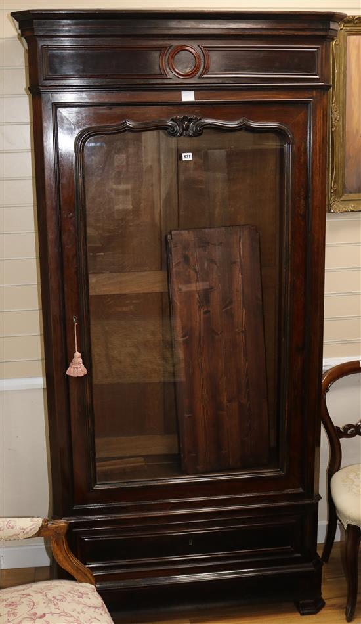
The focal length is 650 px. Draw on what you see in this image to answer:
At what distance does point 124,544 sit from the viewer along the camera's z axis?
2.04 meters

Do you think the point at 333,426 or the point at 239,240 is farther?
the point at 333,426

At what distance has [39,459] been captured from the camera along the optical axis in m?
2.43

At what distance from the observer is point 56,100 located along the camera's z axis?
176cm

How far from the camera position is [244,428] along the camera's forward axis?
2027 millimetres

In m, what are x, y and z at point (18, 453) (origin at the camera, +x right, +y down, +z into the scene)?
(-0.60, 0.53, 2.42)

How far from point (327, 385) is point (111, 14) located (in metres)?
1.39

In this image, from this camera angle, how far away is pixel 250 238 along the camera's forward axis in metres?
1.94

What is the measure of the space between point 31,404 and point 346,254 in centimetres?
129

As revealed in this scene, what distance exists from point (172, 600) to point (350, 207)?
149 centimetres

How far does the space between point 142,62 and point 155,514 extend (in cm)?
133

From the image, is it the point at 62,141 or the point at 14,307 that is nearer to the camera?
the point at 62,141

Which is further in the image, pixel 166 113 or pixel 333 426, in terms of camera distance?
pixel 333 426

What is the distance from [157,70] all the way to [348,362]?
1230mm

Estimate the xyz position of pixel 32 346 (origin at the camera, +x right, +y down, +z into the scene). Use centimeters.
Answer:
(-53, 12, 233)

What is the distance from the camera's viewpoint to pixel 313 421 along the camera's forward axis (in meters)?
2.03

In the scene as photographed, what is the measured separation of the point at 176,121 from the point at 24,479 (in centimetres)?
144

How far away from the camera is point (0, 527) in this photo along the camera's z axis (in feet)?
5.24

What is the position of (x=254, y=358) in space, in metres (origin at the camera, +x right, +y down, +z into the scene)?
(0.23, 0.14, 2.00)

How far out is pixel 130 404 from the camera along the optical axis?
199cm

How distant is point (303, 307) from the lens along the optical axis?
1.97 meters
